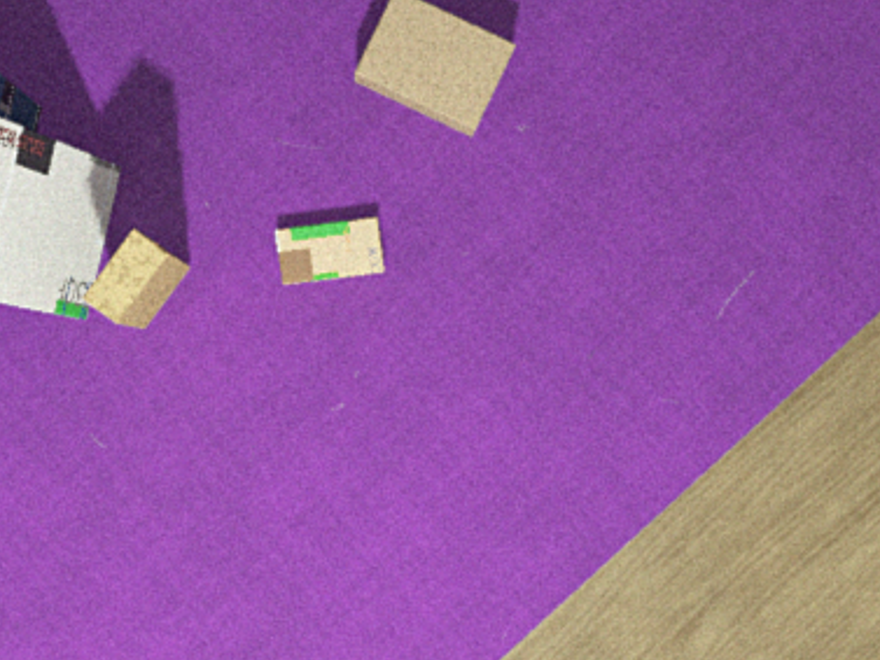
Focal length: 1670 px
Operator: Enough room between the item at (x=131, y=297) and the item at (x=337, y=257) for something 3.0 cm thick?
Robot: yep
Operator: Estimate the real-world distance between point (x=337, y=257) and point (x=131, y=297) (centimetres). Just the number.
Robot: 13.0
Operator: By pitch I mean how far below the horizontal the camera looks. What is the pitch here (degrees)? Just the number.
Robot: 87
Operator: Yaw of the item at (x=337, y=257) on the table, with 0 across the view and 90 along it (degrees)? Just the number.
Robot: 8
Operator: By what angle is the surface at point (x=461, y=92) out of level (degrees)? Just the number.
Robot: 0
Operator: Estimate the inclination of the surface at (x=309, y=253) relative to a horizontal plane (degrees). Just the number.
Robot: 0
